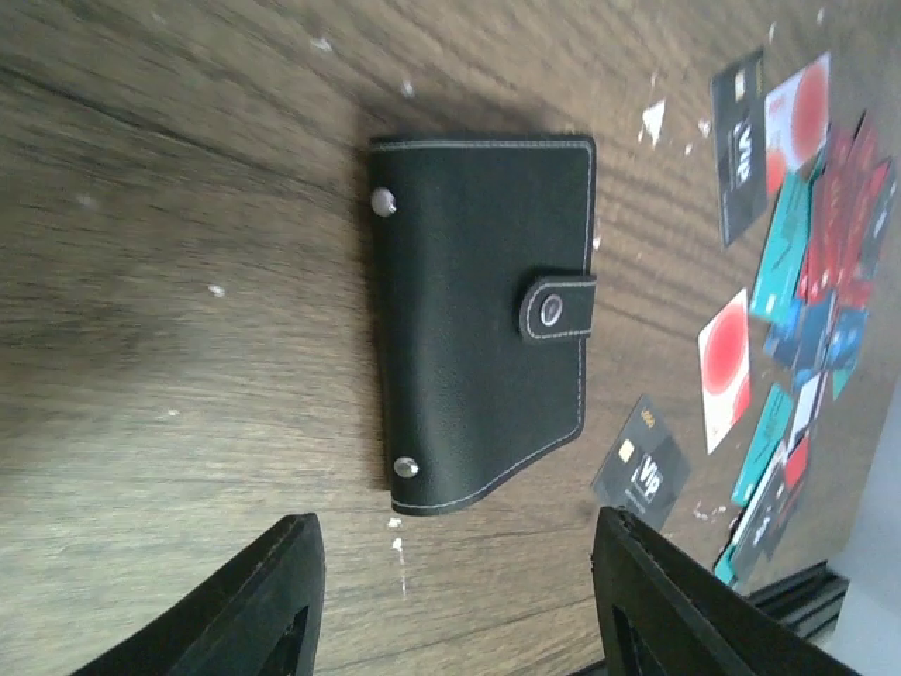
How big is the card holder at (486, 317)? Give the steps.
Actual span ≈ 10.5 cm
Edge pixels: (482, 134), (482, 497)
Span in the image = 497 - 134 = 363 px
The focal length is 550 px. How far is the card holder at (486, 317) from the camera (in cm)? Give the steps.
Distance = focal length · actual span / span in the image = 550 · 10.5 / 363 = 15.9 cm
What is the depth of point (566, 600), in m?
0.257
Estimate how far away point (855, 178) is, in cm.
39.3
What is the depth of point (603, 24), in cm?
19.2
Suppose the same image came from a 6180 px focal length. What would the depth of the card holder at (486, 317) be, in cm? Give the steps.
Distance = focal length · actual span / span in the image = 6180 · 10.5 / 363 = 178.8 cm
